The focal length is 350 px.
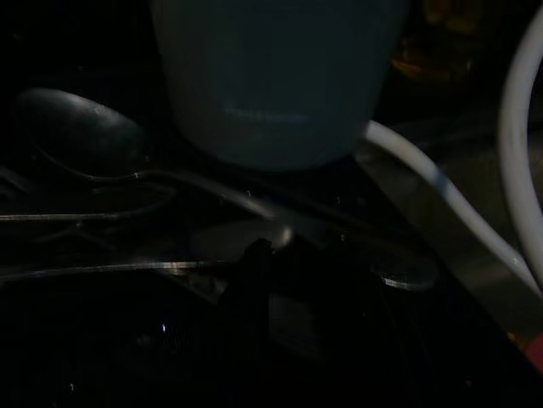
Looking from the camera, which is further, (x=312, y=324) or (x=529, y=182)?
(x=529, y=182)

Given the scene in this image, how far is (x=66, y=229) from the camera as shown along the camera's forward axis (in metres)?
0.12

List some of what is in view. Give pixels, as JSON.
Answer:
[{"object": "spoon", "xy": [75, 135]}]

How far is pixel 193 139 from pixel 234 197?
35 millimetres

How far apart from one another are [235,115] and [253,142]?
0.044 ft

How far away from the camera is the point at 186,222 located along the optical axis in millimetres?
129

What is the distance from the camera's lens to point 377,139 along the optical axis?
16.7cm

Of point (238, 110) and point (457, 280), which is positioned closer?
point (457, 280)

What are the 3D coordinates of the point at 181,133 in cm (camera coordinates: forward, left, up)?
(15.3, 4.1, 3.0)

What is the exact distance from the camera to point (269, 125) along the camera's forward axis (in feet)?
0.46

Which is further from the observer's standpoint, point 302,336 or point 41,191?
point 41,191

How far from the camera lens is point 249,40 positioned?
0.12 meters

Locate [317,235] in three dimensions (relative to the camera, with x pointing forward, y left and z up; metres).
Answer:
(0.122, -0.015, -0.012)

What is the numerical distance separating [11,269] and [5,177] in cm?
4.4

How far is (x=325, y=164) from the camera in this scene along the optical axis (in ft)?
0.50

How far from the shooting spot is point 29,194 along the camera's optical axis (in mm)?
124

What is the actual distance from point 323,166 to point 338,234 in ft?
0.13

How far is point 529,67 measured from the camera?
145 mm
